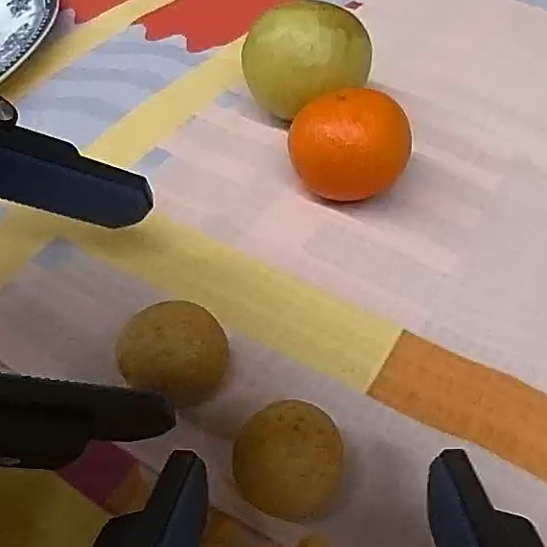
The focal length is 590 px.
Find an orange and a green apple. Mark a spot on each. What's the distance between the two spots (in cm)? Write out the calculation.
Orange: at (347, 140), depth ~ 18.0 cm
Green apple: at (305, 50), depth ~ 19.6 cm
Offset in the image plane ~ 4.1 cm
Depth offset = 19.6 - 18.0 = 1.6 cm
Distance = sqrt(offset in the image plane**2 + depth offset**2) = sqrt(4.1**2 + 1.6**2) = 4.4 cm
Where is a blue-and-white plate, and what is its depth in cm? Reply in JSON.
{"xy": [17, 6], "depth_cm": 27.8}
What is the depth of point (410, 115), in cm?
23.8
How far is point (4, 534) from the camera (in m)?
0.13
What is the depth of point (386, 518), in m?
0.14
